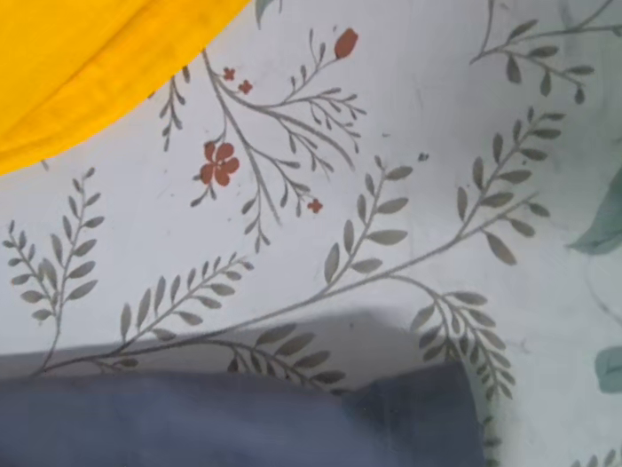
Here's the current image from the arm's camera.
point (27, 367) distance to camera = 0.207 metres
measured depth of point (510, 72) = 0.156 metres
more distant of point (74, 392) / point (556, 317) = Point (74, 392)
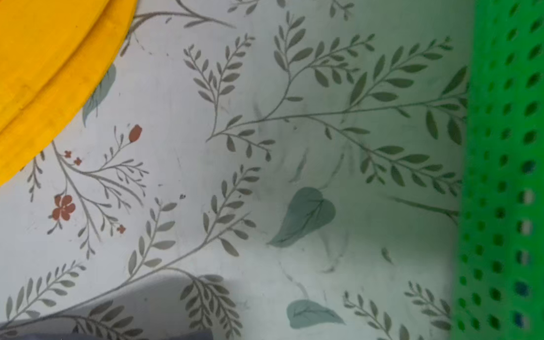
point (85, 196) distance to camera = 0.150 metres
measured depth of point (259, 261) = 0.153 metres
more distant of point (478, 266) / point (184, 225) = Point (184, 225)
